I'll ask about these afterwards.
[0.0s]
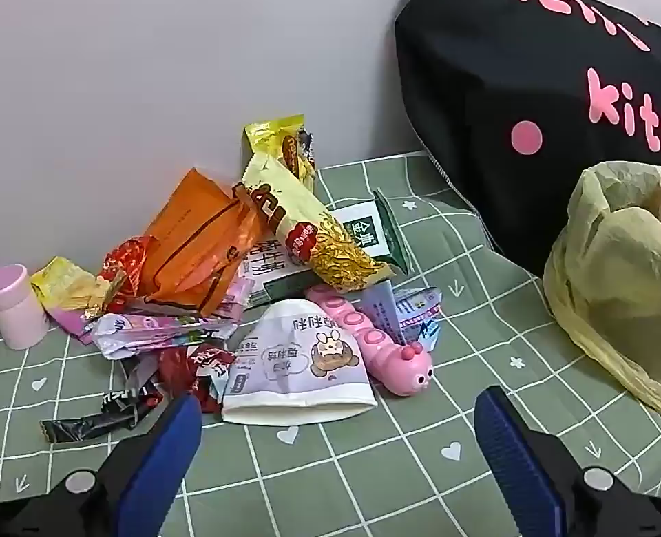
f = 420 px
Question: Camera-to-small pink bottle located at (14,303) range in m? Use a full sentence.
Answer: The small pink bottle located at (14,303) has a depth from the camera of 0.276 meters.

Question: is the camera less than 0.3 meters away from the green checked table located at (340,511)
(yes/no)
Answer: Yes.

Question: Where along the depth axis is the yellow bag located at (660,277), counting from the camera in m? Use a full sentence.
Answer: The yellow bag located at (660,277) has a depth from the camera of 0.187 meters.

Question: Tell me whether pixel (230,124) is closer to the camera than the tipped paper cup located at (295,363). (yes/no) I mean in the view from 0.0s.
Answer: No.

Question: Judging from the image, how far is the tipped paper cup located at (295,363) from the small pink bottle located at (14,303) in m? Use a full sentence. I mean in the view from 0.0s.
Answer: Taking depth into account, the tipped paper cup located at (295,363) and the small pink bottle located at (14,303) are 0.243 meters apart.

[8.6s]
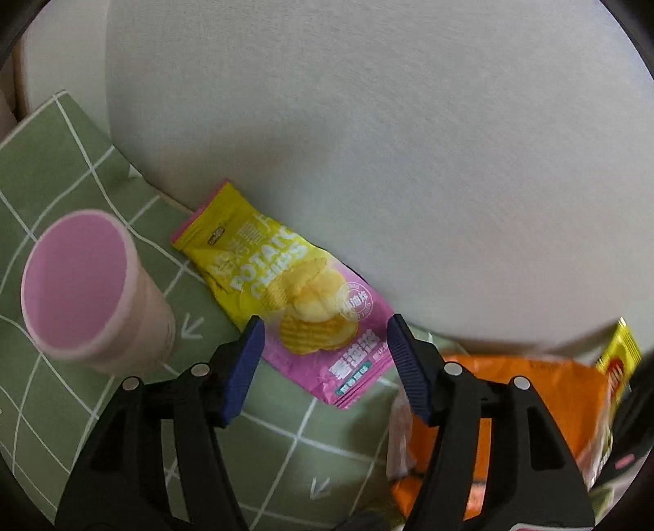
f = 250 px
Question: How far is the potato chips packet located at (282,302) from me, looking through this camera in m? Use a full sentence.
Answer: Judging by eye, the potato chips packet located at (282,302) is 0.116 meters from the camera.

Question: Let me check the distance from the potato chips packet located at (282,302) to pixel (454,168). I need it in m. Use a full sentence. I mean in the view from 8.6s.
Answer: The Euclidean distance from the potato chips packet located at (282,302) to pixel (454,168) measures 0.093 meters.

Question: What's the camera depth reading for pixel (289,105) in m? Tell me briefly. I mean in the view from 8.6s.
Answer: In camera coordinates, pixel (289,105) has a depth of 0.080 meters.

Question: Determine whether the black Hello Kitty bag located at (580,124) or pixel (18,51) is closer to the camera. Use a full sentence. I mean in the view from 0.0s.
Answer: For the black Hello Kitty bag located at (580,124) versus pixel (18,51), closer to the camera is pixel (18,51).

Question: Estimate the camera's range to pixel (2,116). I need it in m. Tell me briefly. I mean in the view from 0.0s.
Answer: Pixel (2,116) sits 0.227 meters from the camera.

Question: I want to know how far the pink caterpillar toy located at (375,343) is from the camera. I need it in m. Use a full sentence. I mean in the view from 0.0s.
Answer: The photo places the pink caterpillar toy located at (375,343) at a depth of 0.273 meters.

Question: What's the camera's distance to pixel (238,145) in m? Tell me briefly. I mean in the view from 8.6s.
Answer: The range from the camera to pixel (238,145) is 0.100 meters.

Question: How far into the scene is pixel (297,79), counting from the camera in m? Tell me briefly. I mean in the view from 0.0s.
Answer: Pixel (297,79) lies at roughly 0.316 meters from the camera.

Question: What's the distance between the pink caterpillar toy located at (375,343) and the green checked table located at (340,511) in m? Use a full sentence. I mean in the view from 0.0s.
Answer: The 3D distance between the pink caterpillar toy located at (375,343) and the green checked table located at (340,511) comes to 0.115 meters.

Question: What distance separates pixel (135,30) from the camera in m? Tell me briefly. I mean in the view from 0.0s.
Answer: From the lens, pixel (135,30) is about 0.245 meters away.

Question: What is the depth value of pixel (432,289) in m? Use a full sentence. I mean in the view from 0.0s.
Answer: The distance between the camera and pixel (432,289) comes out to 0.292 meters.

